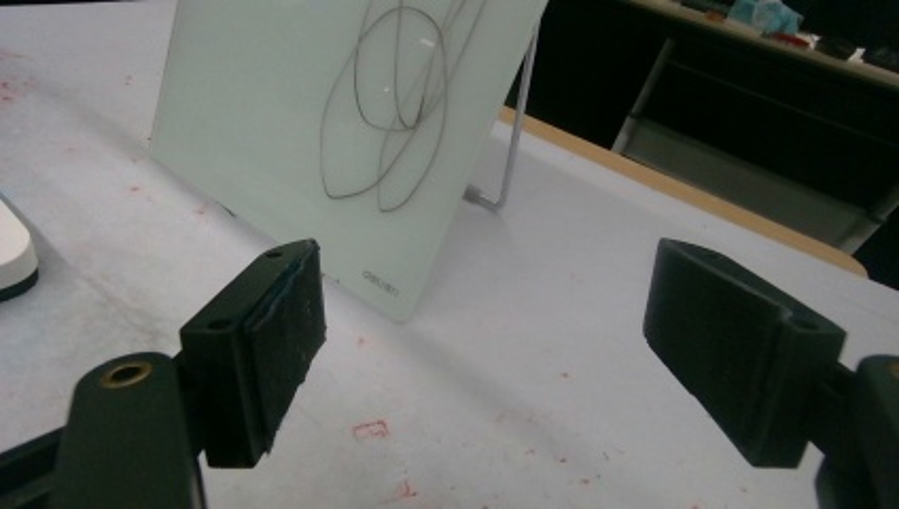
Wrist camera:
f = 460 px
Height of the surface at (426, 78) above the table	106mm
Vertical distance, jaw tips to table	106mm
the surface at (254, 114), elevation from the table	56mm
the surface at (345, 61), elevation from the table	99mm
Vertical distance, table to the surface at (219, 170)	18mm
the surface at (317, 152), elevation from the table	54mm
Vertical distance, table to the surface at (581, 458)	0mm
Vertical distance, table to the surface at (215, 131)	37mm
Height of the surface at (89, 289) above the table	0mm
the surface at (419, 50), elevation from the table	115mm
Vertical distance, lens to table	178mm
